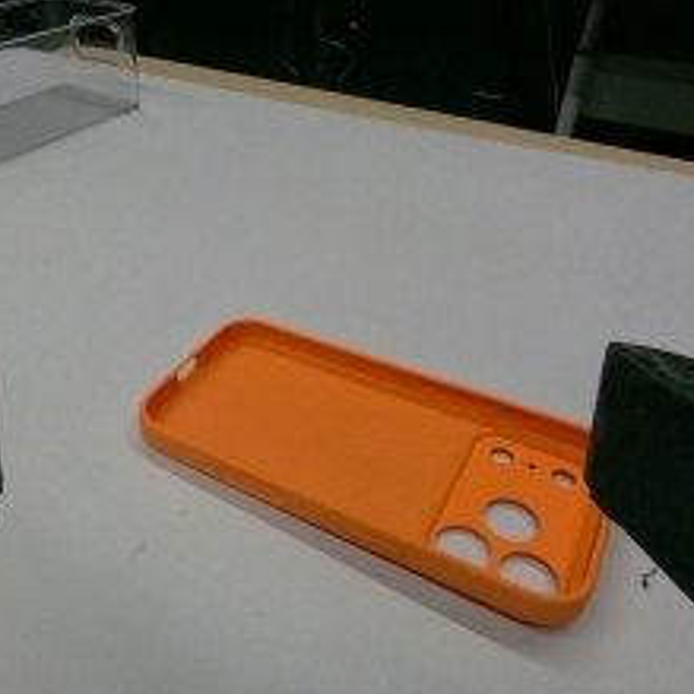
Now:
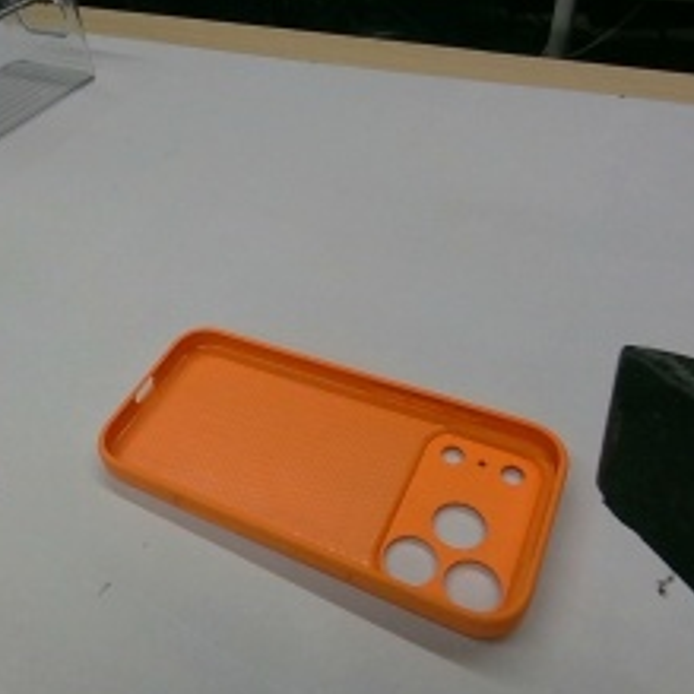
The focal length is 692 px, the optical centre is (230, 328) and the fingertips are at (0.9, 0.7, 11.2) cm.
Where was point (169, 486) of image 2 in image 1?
[210, 459]
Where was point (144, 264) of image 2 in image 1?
[186, 263]
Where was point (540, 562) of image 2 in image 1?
[599, 561]
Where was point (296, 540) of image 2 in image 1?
[343, 519]
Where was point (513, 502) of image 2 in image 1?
[566, 504]
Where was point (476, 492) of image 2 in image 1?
[528, 492]
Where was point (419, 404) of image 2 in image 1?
[467, 405]
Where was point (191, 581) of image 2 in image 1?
[231, 550]
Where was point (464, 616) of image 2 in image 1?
[523, 601]
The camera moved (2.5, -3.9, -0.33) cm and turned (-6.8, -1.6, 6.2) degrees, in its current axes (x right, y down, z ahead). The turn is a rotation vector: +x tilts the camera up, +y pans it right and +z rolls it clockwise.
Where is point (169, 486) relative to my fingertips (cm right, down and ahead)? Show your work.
Same point in image 1: (210, 459)
Lens distortion: small
Corrected for the turn = (210, 459) rotated by (6.8, 1.6, -6.2) degrees = (239, 376)
Disparity in y = 376 − 486 = -110 px
Pixels from centre = 376 − 328 = 48 px
Depth = (focal length × move down − pixels from centre × move ahead) / disparity = (692 × (-3.9) − 48 × (-0.33)) / (-110) = (-2698.8 − (-15.84)) / (-110) = -2682.96 / (-110) = 24.4 cm
Right of the camera = (x − centre x) × depth / focal length = (169 − 230) × 24.4 / 692 = -2.2 cm
Down from the camera = (y − centre y) × depth / focal length = (486 − 328) × 24.4 / 692 = 5.6 cm
From the fingertips = (right, down, depth) − fingertips = (-2.2, 5.6, 24.4) − (0.9, 0.7, 11.2) = (-3.1, 4.9, 13.2) cm
Between the fingers? no
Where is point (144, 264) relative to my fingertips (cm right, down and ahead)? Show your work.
Same point in image 1: (186, 263)
Lens distortion: small
Corrected for the turn = (186, 263) rotated by (6.8, 1.6, -6.2) degrees = (193, 183)
Disparity in y = 183 − 264 = -81 px
Pixels from centre = 183 − 328 = -145 px
Depth = (focal length × move down − pixels from centre × move ahead) / disparity = (692 × (-3.9) − (-145) × (-0.33)) / (-81) = (-2698.8 − 47.85) / (-81) = -2746.65 / (-81) = 33.9 cm
Right of the camera = (x − centre x) × depth / focal length = (144 − 230) × 33.9 / 692 = -4.2 cm
Down from the camera = (y − centre y) × depth / focal length = (264 − 328) × 33.9 / 692 = -3.1 cm
From the fingertips = (right, down, depth) − fingertips = (-4.2, -3.1, 33.9) − (0.9, 0.7, 11.2) = (-5.1, -3.8, 22.7) cm
Between the fingers? no
